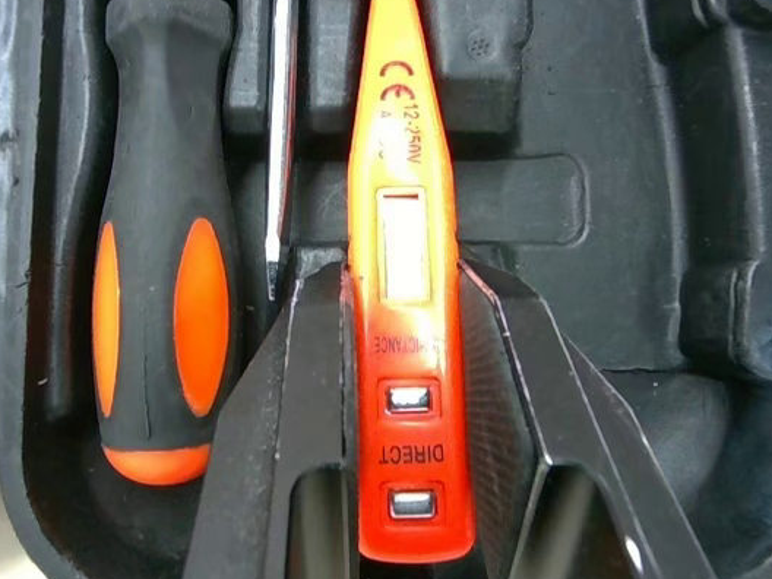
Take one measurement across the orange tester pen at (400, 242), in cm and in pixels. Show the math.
Real span ≈ 1.7 cm
Edges: (349, 244), (457, 240)
Apparent span = √((457 − 349)² + (244 − 240)²) = 108 px
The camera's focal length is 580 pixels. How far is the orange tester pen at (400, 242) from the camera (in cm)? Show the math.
Distance from the camera = focal length × real span ÷ apparent span = 580 × 1.7 ÷ 108 = 9.1 cm
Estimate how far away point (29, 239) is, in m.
0.100
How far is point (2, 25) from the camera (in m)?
0.106
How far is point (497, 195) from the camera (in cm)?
11.9
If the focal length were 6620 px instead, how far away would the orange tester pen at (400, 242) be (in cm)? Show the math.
Distance from the camera = focal length × real span ÷ apparent span = 6620 × 1.7 ÷ 108 = 104.2 cm
